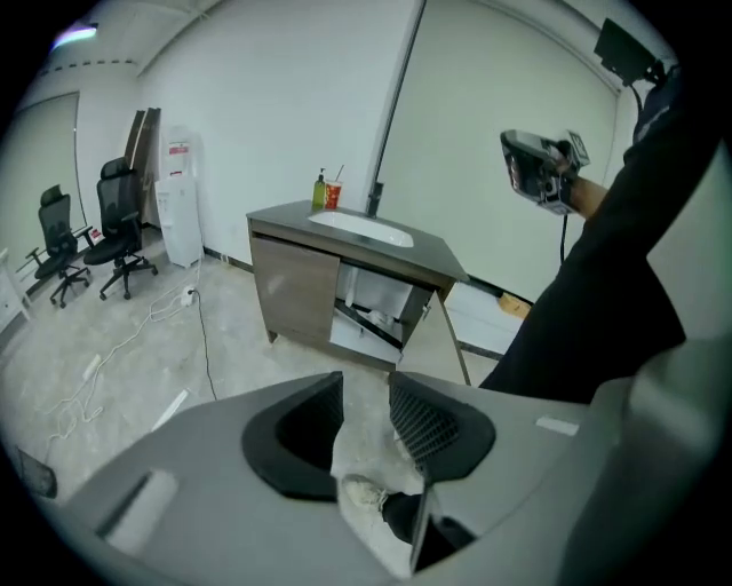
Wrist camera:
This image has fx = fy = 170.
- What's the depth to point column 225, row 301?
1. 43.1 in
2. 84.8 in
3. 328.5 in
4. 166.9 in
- 1
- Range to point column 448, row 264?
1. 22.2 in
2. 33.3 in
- 1
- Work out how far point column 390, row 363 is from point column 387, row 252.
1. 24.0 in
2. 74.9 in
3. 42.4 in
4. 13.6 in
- 1
